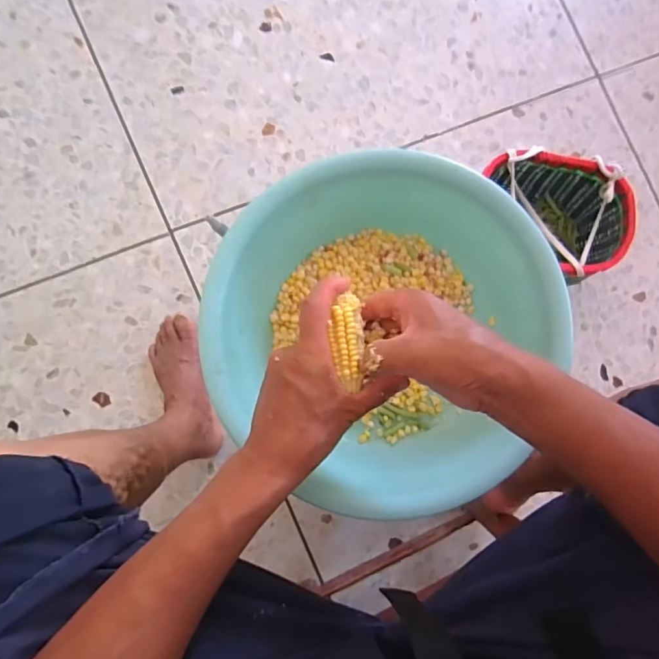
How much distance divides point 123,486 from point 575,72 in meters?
1.063

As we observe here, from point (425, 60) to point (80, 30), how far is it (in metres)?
0.625

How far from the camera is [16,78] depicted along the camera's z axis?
0.881 metres

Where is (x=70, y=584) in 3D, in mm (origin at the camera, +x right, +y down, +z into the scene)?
(-175, 177, 325)

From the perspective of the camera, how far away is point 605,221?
0.744 metres

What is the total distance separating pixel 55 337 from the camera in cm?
81.7

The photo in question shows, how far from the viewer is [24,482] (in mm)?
345

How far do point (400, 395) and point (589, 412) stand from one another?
0.270m

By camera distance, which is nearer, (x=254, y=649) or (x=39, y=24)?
(x=254, y=649)

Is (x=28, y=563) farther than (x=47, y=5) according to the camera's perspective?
No

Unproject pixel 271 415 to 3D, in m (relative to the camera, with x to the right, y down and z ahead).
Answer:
(-0.041, 0.065, 0.339)

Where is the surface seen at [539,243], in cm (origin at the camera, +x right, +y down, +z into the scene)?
(21.1, -8.4, 43.1)

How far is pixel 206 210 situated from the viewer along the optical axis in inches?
33.43

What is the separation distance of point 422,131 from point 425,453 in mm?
645

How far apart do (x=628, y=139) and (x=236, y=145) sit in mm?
770

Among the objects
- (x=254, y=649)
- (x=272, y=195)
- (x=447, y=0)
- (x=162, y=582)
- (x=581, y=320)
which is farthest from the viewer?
(x=447, y=0)

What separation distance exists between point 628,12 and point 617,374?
2.505 ft

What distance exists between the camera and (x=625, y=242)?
0.666 meters

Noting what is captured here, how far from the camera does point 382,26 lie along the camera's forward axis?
897 mm

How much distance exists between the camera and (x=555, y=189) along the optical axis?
78.5 cm

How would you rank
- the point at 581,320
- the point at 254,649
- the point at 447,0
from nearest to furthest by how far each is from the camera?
1. the point at 254,649
2. the point at 581,320
3. the point at 447,0

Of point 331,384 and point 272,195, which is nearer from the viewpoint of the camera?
point 331,384

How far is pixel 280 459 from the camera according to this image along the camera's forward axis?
326 millimetres
